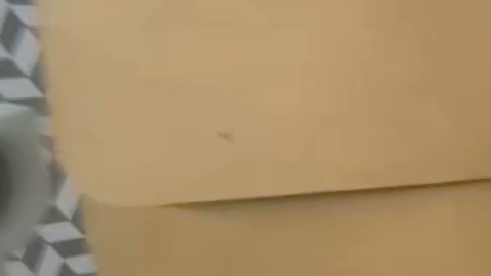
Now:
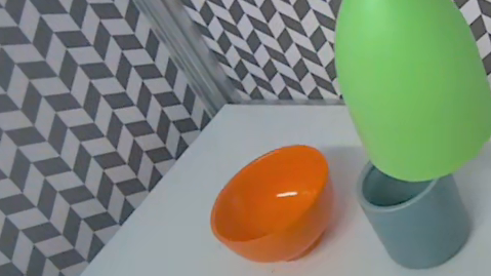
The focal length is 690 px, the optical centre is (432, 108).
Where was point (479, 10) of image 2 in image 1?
out of view
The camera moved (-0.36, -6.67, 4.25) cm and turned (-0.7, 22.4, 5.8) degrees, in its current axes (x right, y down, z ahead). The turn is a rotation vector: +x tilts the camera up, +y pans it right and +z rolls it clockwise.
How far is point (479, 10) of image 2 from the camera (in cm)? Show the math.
Match in image 1: out of view, so can't triangulate
Estimated depth: about 65.4 cm
